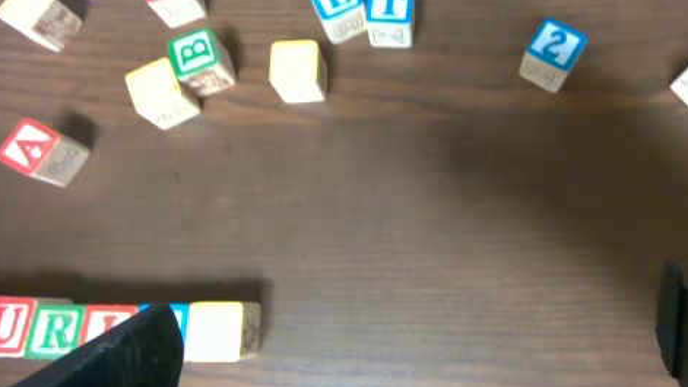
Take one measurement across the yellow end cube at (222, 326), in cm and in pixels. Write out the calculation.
True span ≈ 3.1 cm
Edge pixels: (222, 301), (222, 361)
Span in the image = 361 - 301 = 60 px
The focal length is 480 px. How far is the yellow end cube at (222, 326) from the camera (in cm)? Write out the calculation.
Distance from the camera = focal length * true span / span in the image = 480 * 3.1 / 60 = 24.8 cm
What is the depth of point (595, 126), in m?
0.310
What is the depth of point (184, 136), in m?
0.322
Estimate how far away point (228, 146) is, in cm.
31.8
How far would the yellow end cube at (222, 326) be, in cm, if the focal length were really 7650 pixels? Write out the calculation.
Distance from the camera = focal length * true span / span in the image = 7650 * 3.1 / 60 = 395.2 cm
